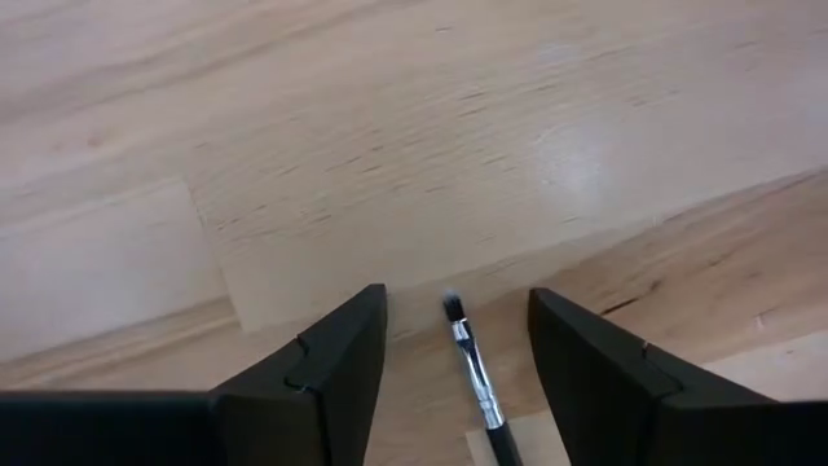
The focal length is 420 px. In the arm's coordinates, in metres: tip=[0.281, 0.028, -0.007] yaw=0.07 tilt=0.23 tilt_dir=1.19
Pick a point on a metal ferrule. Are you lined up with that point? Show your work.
Metal ferrule: pixel (461, 330)
Spot straight below the gripper: (455, 310)
Error right in the picture ≈ 0.000 m
Error up in the picture ≈ -0.002 m
Picture right, in the arm's axes = (cos(yaw), sin(yaw)) = (cos(0.07), sin(0.07)) = (0.998, 0.070)
Picture up, in the arm's axes = (-sin(yaw), cos(yaw)) = (-0.070, 0.998)
Move = error right · picture right + error up · picture up = 0.000 · (0.998, 0.070) + (-0.002) · (-0.070, 0.998) = (0.000, -0.002) m
New position = tip + move = (0.281, 0.028) + (0.000, -0.002) = (0.281, 0.026) m
Distance to move = √(0.000² + (-0.002)²) = 0.002 m
Lined up (within 0.02 m)? 0.002 < 0.02, so yes
